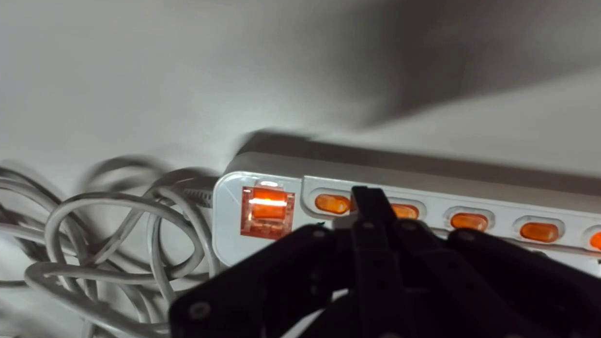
Input: If you stretched a string from the point at (226, 280) straight to the point at (570, 261), how long would it be in cm?
Output: 22.7 cm
Input: If you stretched a string from the point at (178, 156) straight to the point at (358, 200), how long would it be in cm?
Output: 15.5 cm
Input: If you stretched a string from the point at (330, 165) straight to the point at (238, 88), how long would it be in cm?
Output: 7.9 cm
Input: What depth does the camera see the point at (586, 31) at in cm?
Output: 20.2 cm
Input: The point at (330, 165) — depth in cm?
Output: 23.4 cm
Input: How much distance separates the camera from the point at (358, 200) in cm?
Output: 15.3 cm
Input: For this image, determine the depth of the point at (226, 280). [cm]
Output: 9.6 cm
